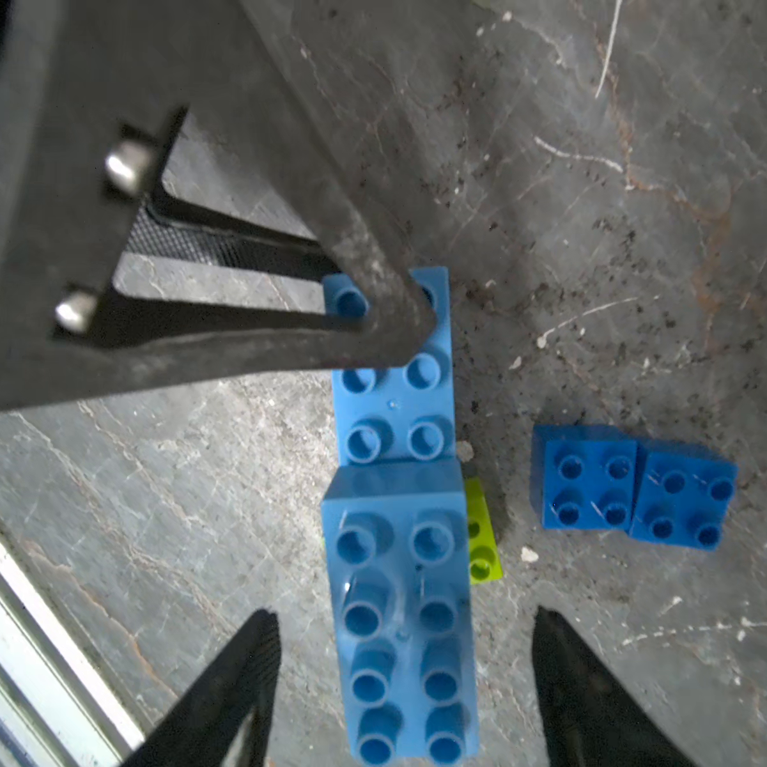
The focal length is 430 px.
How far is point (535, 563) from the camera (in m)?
0.181
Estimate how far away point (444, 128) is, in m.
0.151
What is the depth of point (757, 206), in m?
0.152
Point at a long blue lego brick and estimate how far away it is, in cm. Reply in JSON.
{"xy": [393, 507], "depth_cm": 8.9}
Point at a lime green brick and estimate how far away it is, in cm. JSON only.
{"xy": [482, 550], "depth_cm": 15.9}
